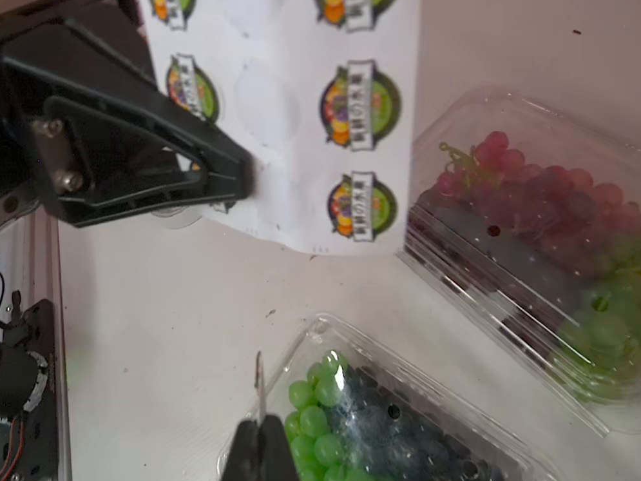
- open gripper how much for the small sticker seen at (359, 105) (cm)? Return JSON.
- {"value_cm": 2.0}
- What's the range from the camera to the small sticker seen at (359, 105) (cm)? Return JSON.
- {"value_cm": 11.3}
